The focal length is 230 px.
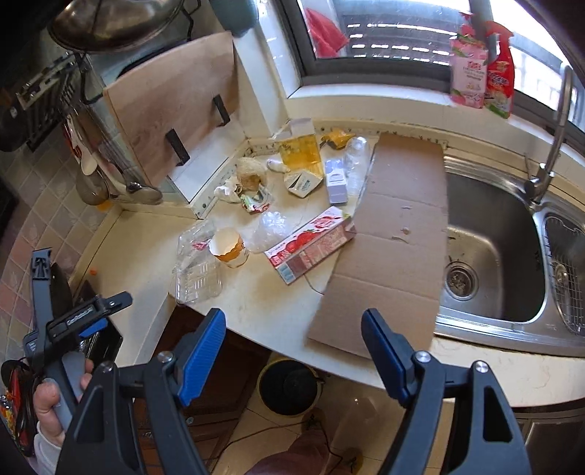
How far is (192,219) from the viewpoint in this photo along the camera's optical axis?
50.1 cm

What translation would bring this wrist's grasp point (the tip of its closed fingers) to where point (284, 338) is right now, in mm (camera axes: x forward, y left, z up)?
(165, 14, -87)

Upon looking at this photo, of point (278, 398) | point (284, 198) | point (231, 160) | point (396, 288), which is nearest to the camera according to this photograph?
point (396, 288)

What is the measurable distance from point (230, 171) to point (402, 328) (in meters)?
0.526

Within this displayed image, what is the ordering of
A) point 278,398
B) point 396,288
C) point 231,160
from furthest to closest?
point 278,398 → point 231,160 → point 396,288

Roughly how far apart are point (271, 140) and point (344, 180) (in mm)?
276

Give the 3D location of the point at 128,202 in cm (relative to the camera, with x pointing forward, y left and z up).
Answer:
(61.0, 57.4, 16.5)

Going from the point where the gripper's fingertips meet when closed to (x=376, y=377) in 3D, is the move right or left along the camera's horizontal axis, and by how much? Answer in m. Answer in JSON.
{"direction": "right", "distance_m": 0.103}

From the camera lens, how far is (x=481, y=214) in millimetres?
415

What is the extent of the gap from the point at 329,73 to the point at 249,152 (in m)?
0.360

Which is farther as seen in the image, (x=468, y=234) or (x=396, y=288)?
(x=468, y=234)

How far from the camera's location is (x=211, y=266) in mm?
402

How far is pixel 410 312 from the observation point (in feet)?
0.841

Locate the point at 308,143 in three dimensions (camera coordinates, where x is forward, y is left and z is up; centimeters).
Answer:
(44.6, -3.2, 23.3)

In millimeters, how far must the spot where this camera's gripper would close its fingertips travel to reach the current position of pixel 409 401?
83

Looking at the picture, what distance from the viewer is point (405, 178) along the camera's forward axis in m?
0.384

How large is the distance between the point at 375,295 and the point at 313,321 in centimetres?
9.3

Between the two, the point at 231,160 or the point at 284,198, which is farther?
the point at 231,160

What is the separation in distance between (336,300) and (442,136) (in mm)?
482

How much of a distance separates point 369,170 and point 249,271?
0.310m

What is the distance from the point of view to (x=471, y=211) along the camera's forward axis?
0.431 metres

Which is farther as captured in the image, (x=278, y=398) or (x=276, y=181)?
(x=278, y=398)

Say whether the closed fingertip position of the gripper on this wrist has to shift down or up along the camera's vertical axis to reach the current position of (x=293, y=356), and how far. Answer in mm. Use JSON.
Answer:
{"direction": "down", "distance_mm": 106}

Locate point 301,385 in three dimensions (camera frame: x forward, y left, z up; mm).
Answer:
(856, -37, -599)

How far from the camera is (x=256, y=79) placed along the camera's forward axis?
0.421 metres

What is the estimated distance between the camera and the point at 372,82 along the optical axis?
0.467 meters

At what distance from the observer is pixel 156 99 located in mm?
248
